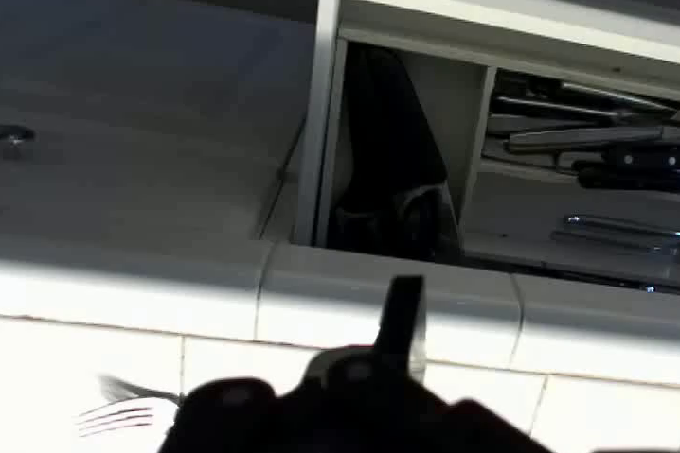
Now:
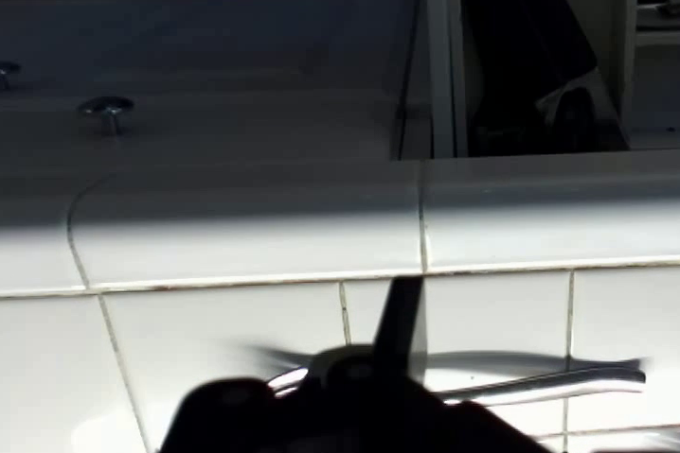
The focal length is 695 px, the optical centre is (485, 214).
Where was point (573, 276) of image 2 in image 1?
hidden
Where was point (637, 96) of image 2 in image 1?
[479, 206]
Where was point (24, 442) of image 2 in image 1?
out of view
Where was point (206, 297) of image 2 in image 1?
[65, 330]
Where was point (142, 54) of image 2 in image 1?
[55, 62]
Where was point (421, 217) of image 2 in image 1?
[259, 296]
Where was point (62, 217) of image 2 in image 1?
out of view
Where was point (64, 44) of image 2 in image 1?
out of view
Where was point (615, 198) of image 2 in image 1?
hidden
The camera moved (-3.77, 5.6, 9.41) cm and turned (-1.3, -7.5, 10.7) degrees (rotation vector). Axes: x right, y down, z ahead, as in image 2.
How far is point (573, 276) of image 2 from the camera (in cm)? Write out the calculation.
Same point in image 1: hidden, so can't triangulate
Depth by eye ≈ 33.9 cm
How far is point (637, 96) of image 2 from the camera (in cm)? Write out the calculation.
Same point in image 1: (479, 206)
Lens distortion: small
Corrected for the turn = (479, 206) rotated by (1.3, 7.5, -10.7) degrees = (567, 183)
Shift in y = 183 - 96 = 87 px
Pixels from centre = 183 - 214 = -31 px
Depth = (focal length × move down - pixels from centre × move ahead) / shift = (695 × 5.6 - (-31) × 9.41) / 87 = (3892 - (-291.71)) / 87 = 4183.71 / 87 = 48.1 cm
